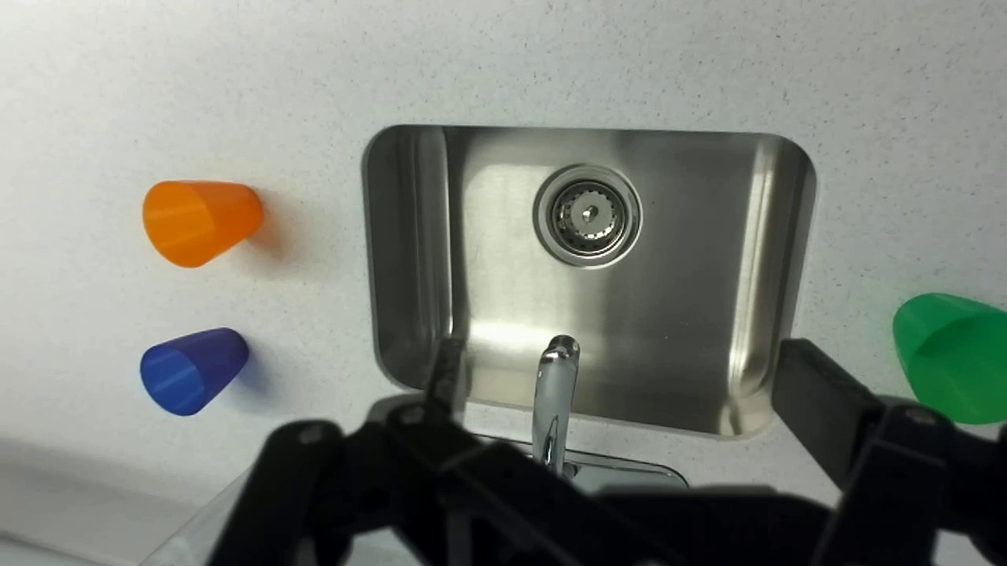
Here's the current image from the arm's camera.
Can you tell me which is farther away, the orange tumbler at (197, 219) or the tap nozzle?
Farther: the orange tumbler

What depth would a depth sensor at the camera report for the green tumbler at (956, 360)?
It's 40.0 centimeters away.

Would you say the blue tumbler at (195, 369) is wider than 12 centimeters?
No.

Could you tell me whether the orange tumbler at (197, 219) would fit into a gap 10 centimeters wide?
Yes.

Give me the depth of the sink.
Approximately 61.7 centimeters.

